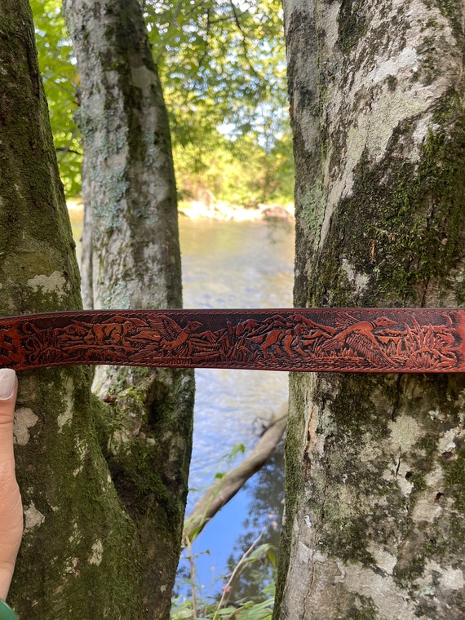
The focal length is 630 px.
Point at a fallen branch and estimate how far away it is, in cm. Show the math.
Position in the image: (233, 478)
Endpoints: (183, 543), (285, 403)
Apparent size = sqrt((285 - 183)**2 + (543 - 403)**2) = 173 px
Physical size ~ 50.0 cm
Distance from the camera = focal length * physical size / apparent size = 630 * 50.0 / 173 = 182.1 cm
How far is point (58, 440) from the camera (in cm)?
83.2
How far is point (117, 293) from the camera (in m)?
1.10
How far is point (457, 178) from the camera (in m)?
0.78
